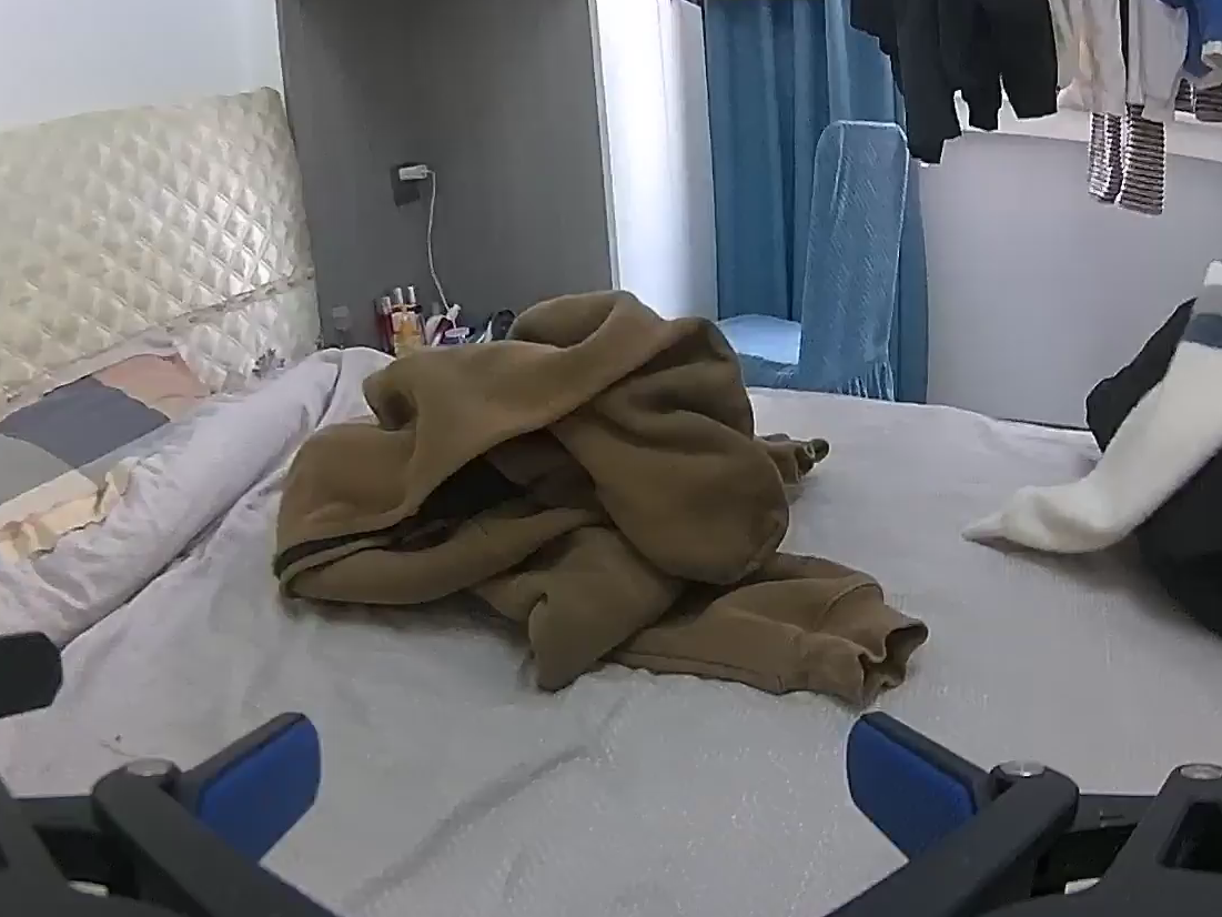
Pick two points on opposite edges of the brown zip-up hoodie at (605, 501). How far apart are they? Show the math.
Real span: about 27.1 cm
Opposite edges: (597, 664), (616, 294)
Span in pixels = sqrt((616 - 597)^2 + (664 - 294)^2) = 370 px
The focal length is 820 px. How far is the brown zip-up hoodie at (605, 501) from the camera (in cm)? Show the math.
Depth = focal length * real span / span in pixels = 820 * 27.1 / 370 = 60.1 cm
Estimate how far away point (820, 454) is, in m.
0.755
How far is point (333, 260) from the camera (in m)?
1.549
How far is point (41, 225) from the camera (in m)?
0.941
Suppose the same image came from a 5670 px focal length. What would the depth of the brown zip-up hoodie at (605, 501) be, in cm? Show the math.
Depth = focal length * real span / span in pixels = 5670 * 27.1 / 370 = 415.3 cm
